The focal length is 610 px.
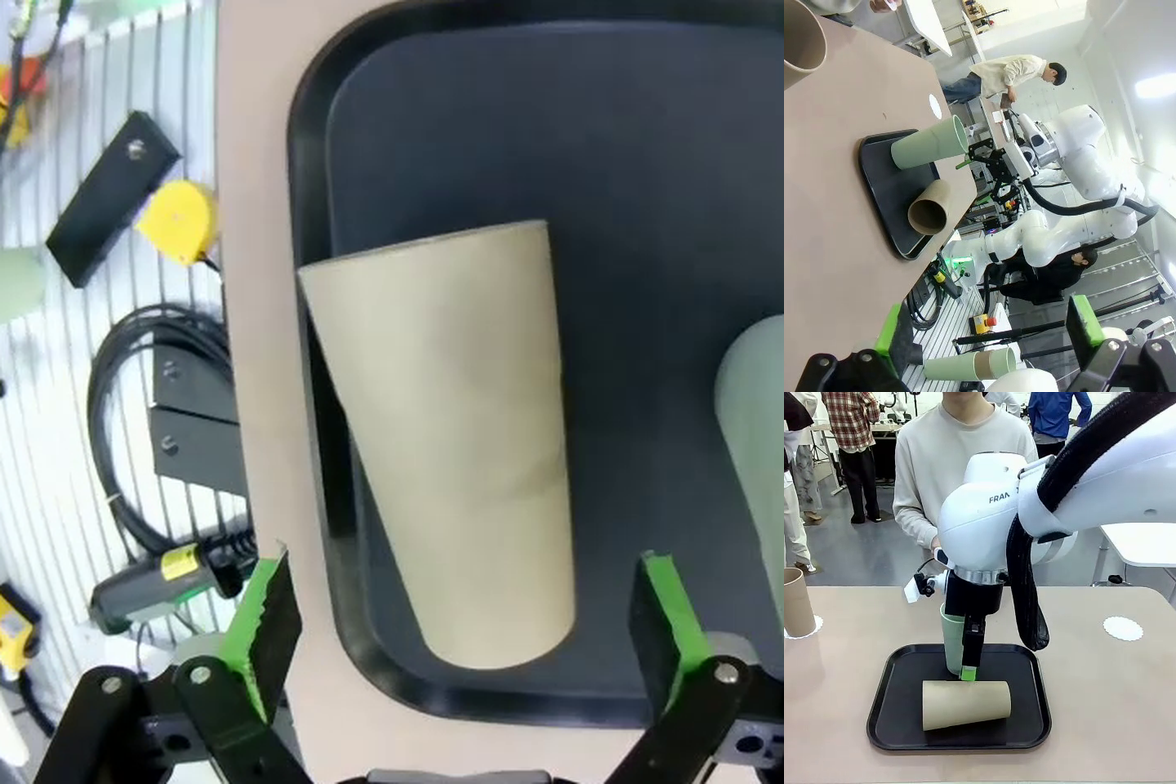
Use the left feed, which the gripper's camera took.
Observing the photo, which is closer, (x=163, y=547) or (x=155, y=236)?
(x=155, y=236)

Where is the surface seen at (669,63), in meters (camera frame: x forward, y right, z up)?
(0.203, 0.107, 0.133)

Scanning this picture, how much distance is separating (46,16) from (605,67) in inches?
17.84

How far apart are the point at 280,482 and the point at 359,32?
0.210 m

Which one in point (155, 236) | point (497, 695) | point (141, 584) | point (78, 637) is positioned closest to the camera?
point (497, 695)

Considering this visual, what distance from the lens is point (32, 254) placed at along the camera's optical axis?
1.634ft

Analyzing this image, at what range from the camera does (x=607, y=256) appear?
0.230 metres

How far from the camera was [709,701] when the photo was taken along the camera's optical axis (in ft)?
0.257

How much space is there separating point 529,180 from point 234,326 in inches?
5.91

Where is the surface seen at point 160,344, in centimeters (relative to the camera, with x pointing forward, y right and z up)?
(45.6, -18.1, 3.6)

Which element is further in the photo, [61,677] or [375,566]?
[61,677]

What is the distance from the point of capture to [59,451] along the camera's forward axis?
1.779ft

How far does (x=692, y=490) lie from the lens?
0.785 feet

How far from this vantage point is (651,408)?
9.36 inches

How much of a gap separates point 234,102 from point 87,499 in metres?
0.430

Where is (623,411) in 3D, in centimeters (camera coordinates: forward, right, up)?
(24.2, 9.5, -0.8)

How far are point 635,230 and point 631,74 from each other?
2.56 inches

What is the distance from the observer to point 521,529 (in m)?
0.198

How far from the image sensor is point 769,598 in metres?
0.237

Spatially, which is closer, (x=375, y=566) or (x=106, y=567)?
(x=375, y=566)

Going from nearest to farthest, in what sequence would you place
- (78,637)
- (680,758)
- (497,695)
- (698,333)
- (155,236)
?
(680,758) → (698,333) → (497,695) → (155,236) → (78,637)

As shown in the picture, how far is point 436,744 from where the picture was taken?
316 mm

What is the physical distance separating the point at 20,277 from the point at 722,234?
0.531m
